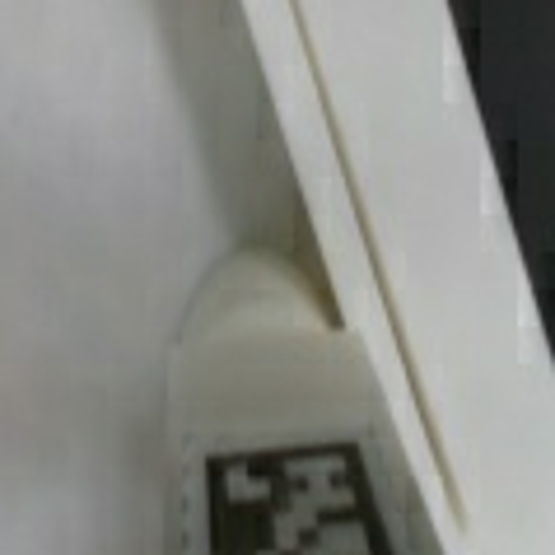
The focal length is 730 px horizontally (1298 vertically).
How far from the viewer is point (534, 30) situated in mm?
148

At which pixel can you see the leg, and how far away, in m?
(440,207), 0.123 m

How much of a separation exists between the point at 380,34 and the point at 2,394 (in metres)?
0.084

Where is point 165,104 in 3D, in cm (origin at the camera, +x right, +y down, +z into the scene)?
(-2.2, -1.9, 14.2)

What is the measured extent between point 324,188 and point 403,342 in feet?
0.067

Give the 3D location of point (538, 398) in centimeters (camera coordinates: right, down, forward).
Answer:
(4.5, 1.2, 12.9)

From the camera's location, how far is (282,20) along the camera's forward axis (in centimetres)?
11.6

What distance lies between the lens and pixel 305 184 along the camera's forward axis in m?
0.120

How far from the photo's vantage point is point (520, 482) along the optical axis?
13.0 centimetres

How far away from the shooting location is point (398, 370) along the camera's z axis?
0.125 metres

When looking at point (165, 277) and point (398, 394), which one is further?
point (165, 277)

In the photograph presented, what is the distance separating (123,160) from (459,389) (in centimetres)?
6.7

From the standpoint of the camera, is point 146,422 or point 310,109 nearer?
point 310,109

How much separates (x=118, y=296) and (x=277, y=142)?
0.118 ft

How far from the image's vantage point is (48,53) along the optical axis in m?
0.138

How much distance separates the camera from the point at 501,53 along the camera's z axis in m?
0.148

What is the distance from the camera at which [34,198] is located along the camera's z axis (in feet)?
0.465
